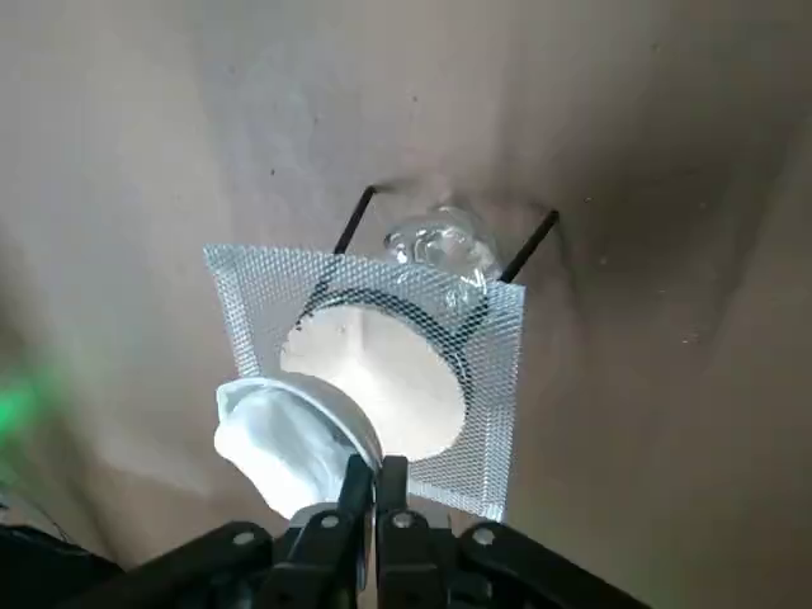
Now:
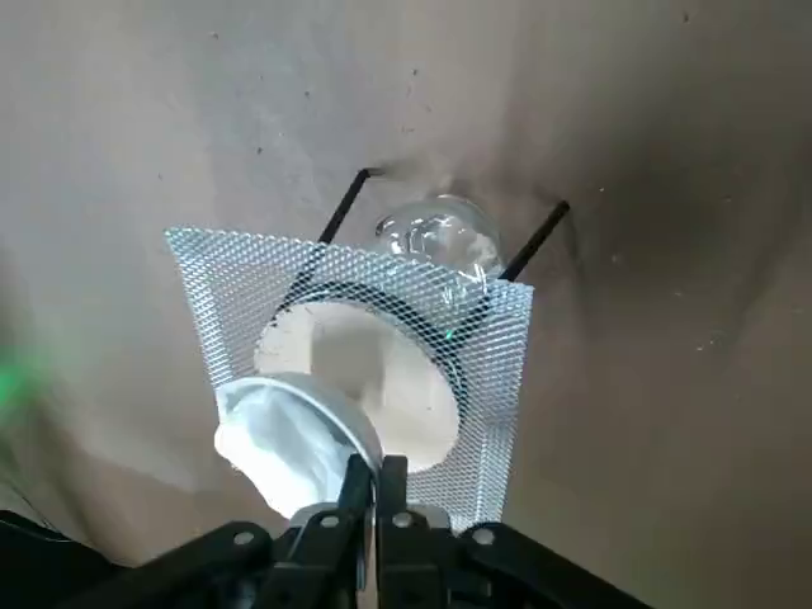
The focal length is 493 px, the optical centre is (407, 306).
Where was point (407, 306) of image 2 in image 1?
[417, 307]
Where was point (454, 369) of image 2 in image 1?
[460, 362]
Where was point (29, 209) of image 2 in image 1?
[55, 231]
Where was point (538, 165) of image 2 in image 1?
[529, 179]
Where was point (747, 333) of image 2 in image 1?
[726, 326]
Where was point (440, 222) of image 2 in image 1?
[442, 233]
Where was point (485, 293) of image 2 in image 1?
[484, 294]
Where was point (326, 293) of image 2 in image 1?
[345, 299]
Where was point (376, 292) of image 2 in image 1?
[389, 296]
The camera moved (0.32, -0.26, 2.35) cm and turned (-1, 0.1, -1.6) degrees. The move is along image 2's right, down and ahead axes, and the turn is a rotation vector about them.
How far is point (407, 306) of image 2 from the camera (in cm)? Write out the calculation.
Same point in image 1: (417, 307)
Lens distortion: small
Corrected for the turn = (417, 307) rotated by (1, -0.1, 1.6) degrees = (416, 299)
Parallax in x = 416 - 407 = 9 px, too small to triangulate
Estimated depth ≈ 15.8 cm
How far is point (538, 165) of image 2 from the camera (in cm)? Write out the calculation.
Same point in image 1: (529, 179)
Lens distortion: small
Corrected for the turn = (529, 179) rotated by (1, -0.1, 1.6) degrees = (532, 173)
Parallax in y = 173 - 165 = 8 px, too small to triangulate
Estimated depth ≈ 24.2 cm
